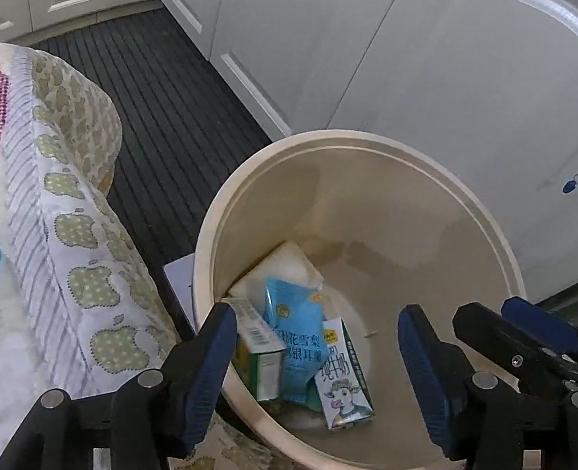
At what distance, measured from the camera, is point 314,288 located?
0.37 meters

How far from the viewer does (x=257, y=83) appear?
736 millimetres

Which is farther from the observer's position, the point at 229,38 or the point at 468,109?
the point at 229,38

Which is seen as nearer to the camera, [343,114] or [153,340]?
[153,340]

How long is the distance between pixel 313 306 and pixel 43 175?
0.932 feet

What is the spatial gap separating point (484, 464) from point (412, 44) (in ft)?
1.56

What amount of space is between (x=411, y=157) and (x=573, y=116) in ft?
0.67

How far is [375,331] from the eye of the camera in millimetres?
458

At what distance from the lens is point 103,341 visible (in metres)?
0.11

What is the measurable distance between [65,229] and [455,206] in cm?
30.2

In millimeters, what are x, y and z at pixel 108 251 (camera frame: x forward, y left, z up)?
(132, 75, -7)

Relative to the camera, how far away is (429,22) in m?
0.36

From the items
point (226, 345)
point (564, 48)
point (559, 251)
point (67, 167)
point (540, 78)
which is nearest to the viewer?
point (226, 345)

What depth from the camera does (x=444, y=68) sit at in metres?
0.38

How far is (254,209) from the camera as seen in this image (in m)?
0.27

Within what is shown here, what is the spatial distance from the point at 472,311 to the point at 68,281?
16.7 cm

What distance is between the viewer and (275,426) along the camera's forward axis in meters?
0.16

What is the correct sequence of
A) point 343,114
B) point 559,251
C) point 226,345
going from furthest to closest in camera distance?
point 343,114 > point 559,251 > point 226,345

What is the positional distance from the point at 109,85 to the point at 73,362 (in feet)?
3.09

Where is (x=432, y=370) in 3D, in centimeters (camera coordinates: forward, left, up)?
(8.1, -3.7, -3.5)

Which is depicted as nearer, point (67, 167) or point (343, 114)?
point (67, 167)

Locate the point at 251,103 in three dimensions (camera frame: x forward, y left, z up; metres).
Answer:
(0.770, 0.090, 0.303)

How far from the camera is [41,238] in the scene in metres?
0.11
